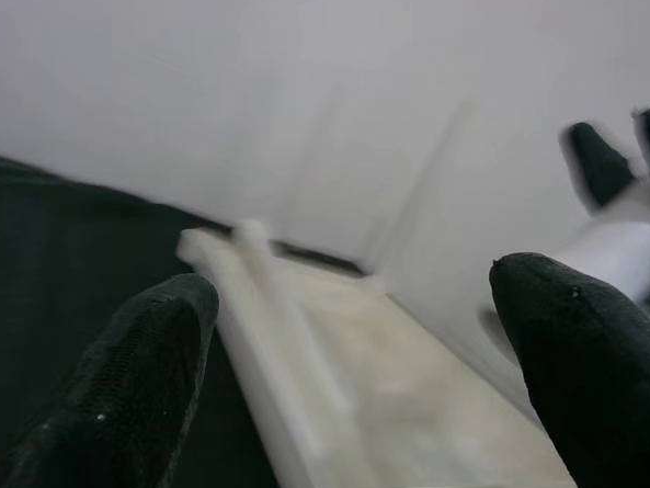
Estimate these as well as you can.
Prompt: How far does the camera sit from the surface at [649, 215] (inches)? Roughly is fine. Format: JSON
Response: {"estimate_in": 8}

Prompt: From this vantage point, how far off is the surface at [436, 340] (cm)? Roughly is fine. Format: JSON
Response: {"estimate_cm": 66}

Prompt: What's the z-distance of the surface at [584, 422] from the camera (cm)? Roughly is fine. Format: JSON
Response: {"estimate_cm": 7}

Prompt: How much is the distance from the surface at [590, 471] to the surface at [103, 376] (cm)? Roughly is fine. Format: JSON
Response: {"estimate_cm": 8}

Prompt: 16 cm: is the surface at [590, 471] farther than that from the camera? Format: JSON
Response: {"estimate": false}

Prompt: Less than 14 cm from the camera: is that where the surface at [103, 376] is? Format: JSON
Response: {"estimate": true}

